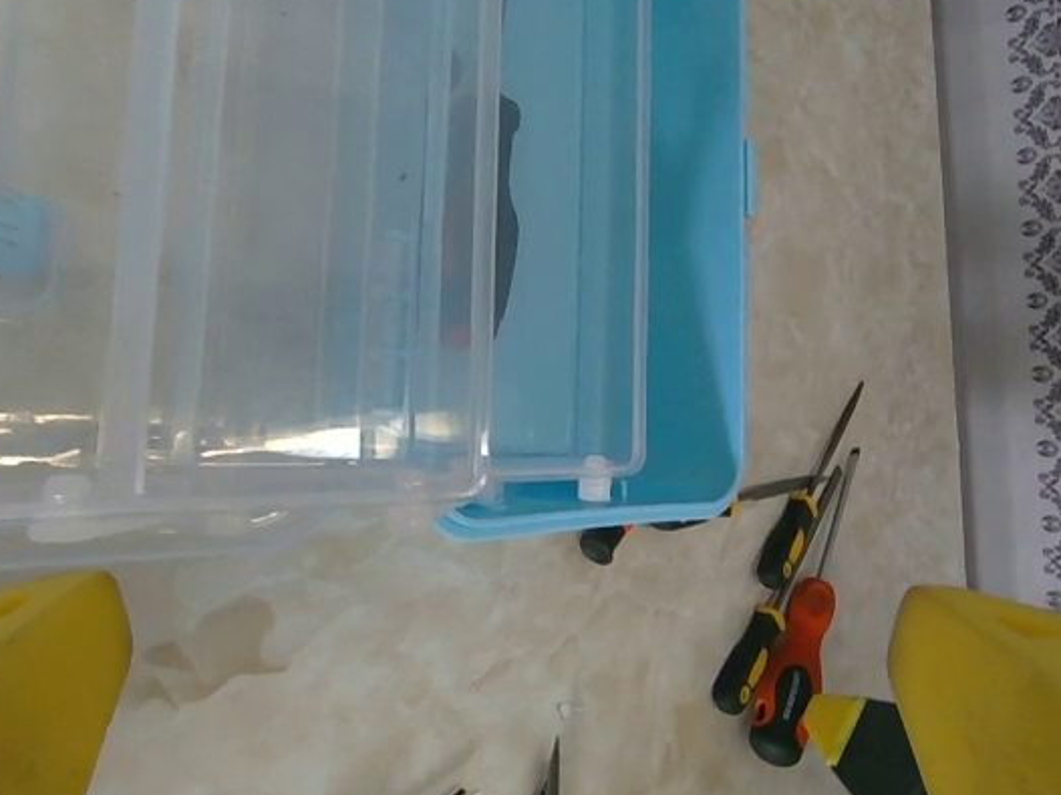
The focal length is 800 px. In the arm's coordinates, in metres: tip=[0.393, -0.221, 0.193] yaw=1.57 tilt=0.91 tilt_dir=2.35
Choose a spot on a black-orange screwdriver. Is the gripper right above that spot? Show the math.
Black-orange screwdriver: at (792, 677)
Spot straight below the gripper: (91, 510)
Error right in the picture ≈ 0.334 m
Error up in the picture ≈ -0.103 m
Picture right, in the arm's axes = (cos(yaw), sin(yaw)) = (cos(1.57), sin(1.57)) = (0.001, 1.000)
Picture up, in the arm's axes = (-sin(yaw), cos(yaw)) = (-1.000, 0.001)
Move = error right × picture right + error up × picture up = 0.334 × (0.001, 1.000) + (-0.103) × (-1.000, 0.001) = (0.103, 0.334) m
Goal = tip + move = (0.393, -0.221) + (0.103, 0.334) = (0.496, 0.113) m
Distance to move = √(0.103² + 0.334²) = 0.350 m
Lined up (within 0.02 m)? 0.350 ≥ 0.02, so no
